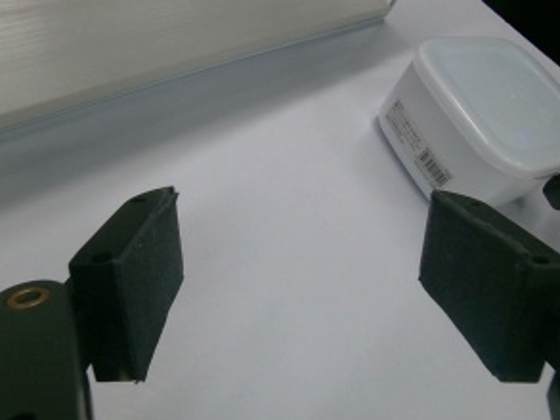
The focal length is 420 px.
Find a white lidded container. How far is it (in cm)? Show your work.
Pixel: (490, 115)
Endpoints: (429, 41), (529, 190)
Size in pixels = √((529 − 429)² + (190 − 41)²) = 179 px
Actual size ≈ 11.4 cm
Distance from the camera = focal length × actual size ÷ size in pixels = 420 × 11.4 ÷ 179 = 26.7 cm
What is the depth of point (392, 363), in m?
0.22
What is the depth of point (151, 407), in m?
0.17
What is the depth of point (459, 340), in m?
0.24
